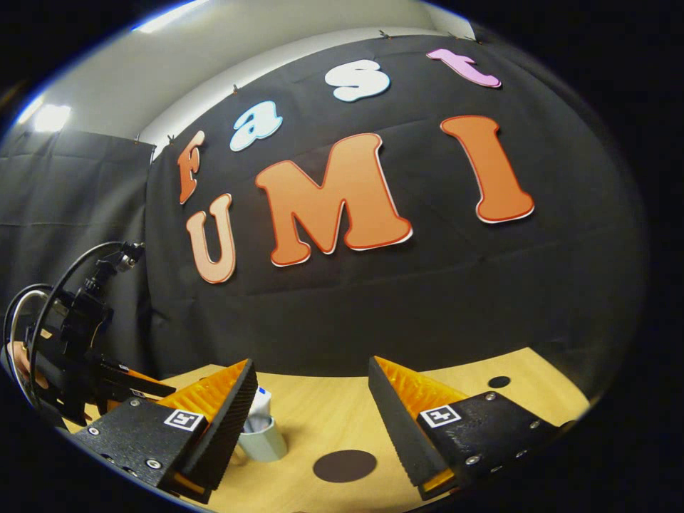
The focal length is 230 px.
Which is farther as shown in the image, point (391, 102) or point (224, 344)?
point (224, 344)

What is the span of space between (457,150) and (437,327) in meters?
0.442

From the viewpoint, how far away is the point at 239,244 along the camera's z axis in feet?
2.132

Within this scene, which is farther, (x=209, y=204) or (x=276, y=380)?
(x=209, y=204)

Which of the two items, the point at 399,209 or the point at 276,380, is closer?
the point at 399,209

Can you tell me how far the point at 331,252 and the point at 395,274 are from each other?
0.519 ft

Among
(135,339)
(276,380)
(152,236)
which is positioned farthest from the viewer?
(152,236)

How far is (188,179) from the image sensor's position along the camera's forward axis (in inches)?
31.01

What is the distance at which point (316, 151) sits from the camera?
534 mm

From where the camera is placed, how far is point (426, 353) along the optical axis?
18.26 inches

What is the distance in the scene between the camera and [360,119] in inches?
19.22

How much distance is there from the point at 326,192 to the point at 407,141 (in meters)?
0.242

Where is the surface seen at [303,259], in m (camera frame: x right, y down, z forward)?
(-0.094, 0.009, 0.561)

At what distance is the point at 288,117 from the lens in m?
0.572

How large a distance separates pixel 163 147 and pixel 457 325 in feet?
5.778

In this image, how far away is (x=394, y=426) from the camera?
0.079 m

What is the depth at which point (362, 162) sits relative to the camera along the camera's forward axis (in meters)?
0.488

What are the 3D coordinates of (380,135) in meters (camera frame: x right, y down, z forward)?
(0.103, -0.328, 0.472)

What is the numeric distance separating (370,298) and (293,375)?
0.368 meters

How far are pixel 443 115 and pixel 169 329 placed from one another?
1.321 m

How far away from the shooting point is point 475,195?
1.332 ft

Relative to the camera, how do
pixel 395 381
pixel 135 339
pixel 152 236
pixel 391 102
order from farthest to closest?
pixel 152 236 > pixel 135 339 > pixel 391 102 > pixel 395 381

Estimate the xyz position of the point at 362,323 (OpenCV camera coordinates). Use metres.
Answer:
(0.051, 0.177, 0.517)
